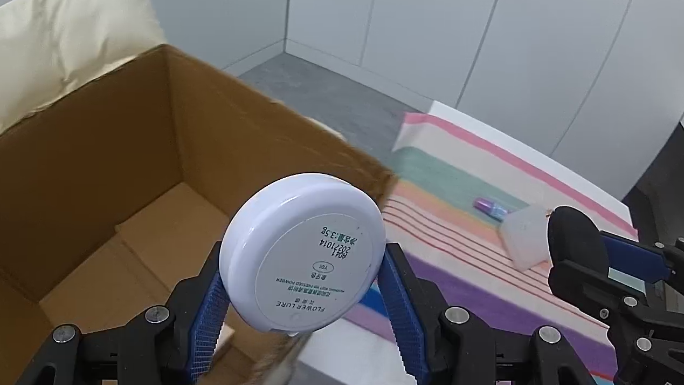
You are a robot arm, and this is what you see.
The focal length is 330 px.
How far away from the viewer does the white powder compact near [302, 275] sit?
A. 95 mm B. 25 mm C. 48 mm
A
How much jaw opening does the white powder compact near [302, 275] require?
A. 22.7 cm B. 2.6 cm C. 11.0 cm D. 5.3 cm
D
